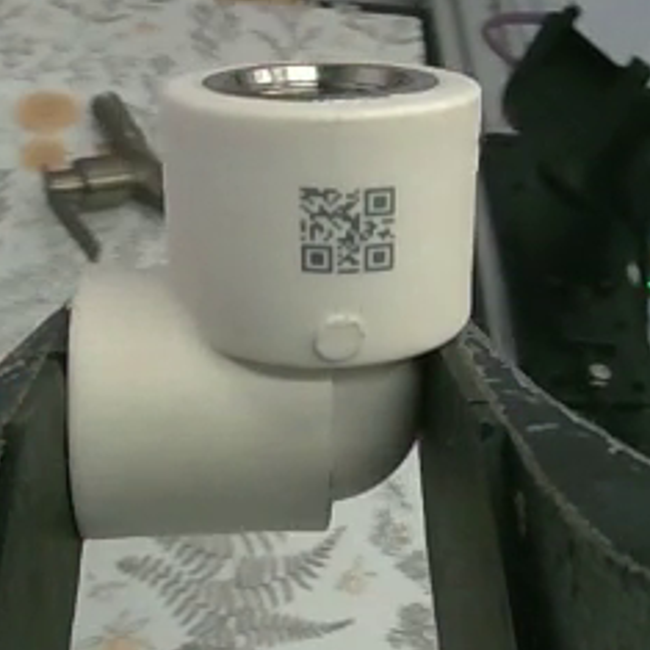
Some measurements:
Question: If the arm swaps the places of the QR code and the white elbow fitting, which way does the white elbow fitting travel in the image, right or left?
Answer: right

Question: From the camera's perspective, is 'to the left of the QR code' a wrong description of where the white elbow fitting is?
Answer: no

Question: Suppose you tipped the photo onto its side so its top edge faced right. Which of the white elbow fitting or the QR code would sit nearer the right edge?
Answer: the QR code

